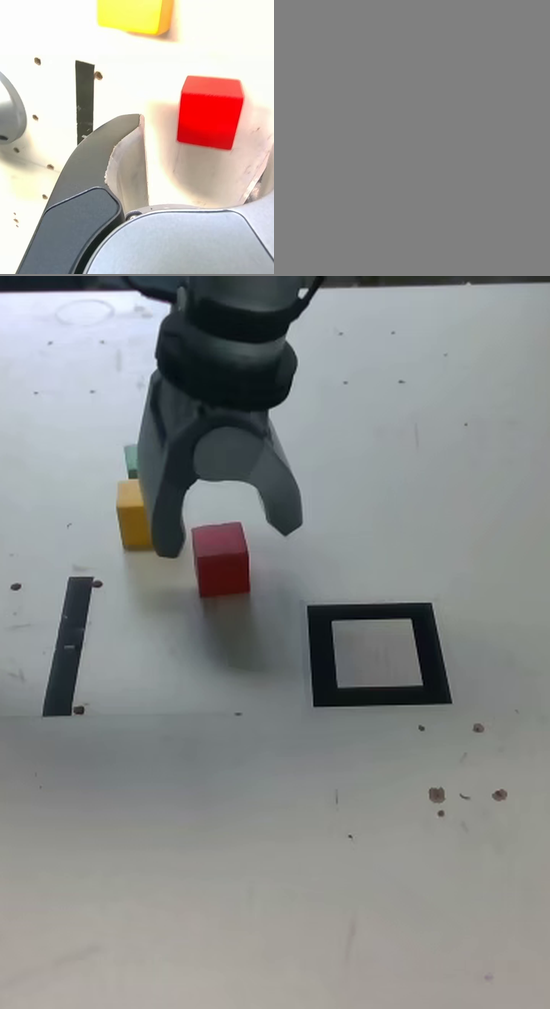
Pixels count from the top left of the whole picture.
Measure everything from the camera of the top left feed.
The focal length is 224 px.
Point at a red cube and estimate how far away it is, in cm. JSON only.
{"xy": [211, 111], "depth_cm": 14.8}
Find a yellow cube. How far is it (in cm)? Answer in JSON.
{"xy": [132, 14], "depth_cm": 13.1}
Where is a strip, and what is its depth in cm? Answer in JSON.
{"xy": [84, 100], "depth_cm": 22.0}
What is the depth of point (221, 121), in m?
0.15
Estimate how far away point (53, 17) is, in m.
0.19
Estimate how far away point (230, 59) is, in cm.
16.4
